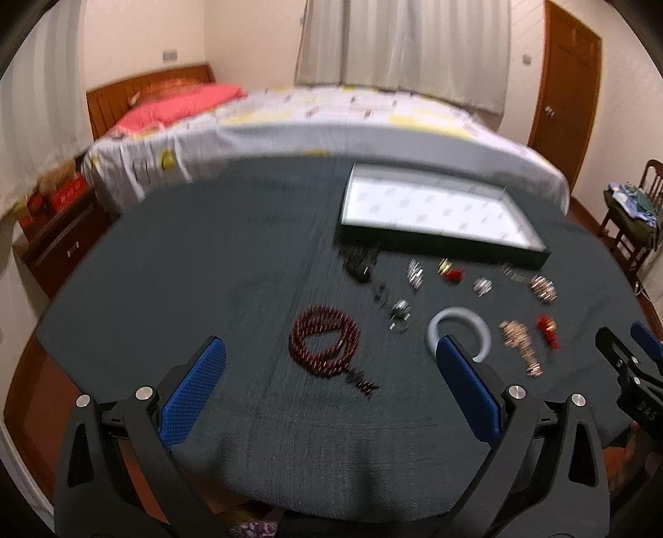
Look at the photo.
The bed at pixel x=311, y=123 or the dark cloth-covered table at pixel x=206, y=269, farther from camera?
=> The bed
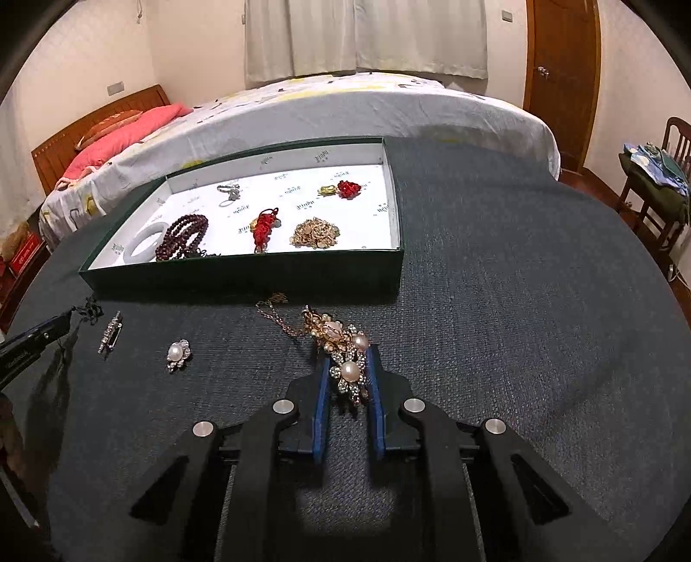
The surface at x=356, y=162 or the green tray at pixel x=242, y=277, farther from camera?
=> The surface at x=356, y=162
